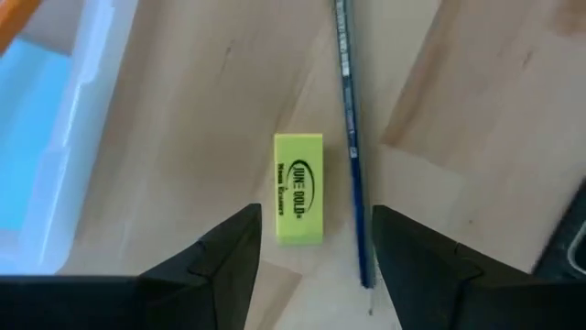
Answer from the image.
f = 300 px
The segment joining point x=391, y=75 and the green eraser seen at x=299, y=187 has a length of 6.0 cm.
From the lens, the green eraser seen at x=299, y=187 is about 12.3 cm away.
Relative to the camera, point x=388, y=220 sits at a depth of 9.2 cm.
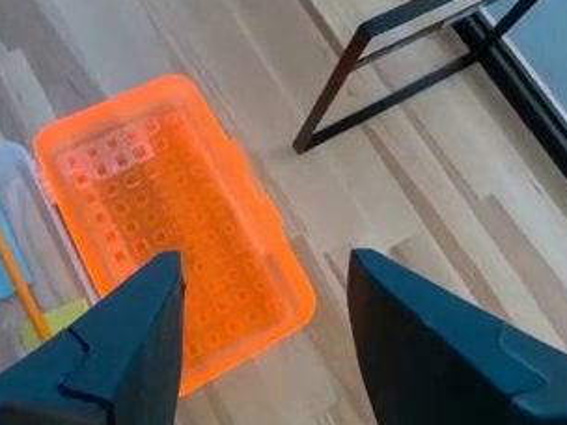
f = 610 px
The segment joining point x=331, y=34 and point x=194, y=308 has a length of 21.4 cm.
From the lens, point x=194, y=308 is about 44.3 cm away.
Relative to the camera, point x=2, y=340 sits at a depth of 41.0 cm.
